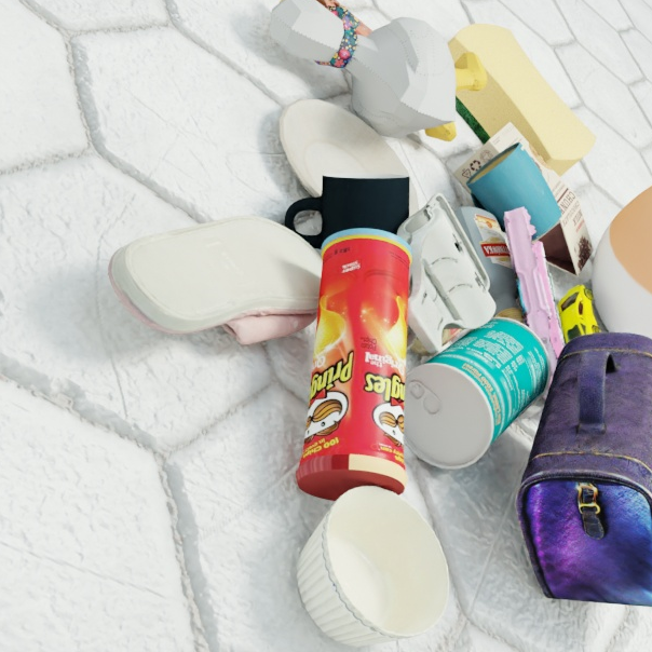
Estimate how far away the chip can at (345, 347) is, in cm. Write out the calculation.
Edge pixels: (354, 229), (349, 490)
True size across the view ≈ 21.7 cm
Size in pixels = √((354 − 349)² + (490 − 229)²) = 261 px
Focal length ≈ 990 px
Distance = focal length × true size ÷ size in pixels = 990 × 21.7 ÷ 261 = 82.3 cm
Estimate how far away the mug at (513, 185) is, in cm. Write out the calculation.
Edge pixels: (488, 160), (546, 233)
True size across the view ≈ 11.5 cm
Size in pixels = √((546 − 488)² + (233 − 160)²) = 93 px
Distance = focal length × true size ÷ size in pixels = 990 × 11.5 ÷ 93 = 122.4 cm
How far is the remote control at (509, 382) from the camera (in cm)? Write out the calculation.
Edge pixels: (483, 327), (527, 407)
True size across the view ≈ 9.8 cm
Size in pixels = √((527 − 483)² + (407 − 327)²) = 91 px
Distance = focal length × true size ÷ size in pixels = 990 × 9.8 ÷ 91 = 106.6 cm
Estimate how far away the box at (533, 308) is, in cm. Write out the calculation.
Edge pixels: (512, 209), (552, 377)
True size across the view ≈ 19.8 cm
Size in pixels = √((552 − 512)² + (377 − 209)²) = 173 px
Distance = focal length × true size ÷ size in pixels = 990 × 19.8 ÷ 173 = 113.3 cm
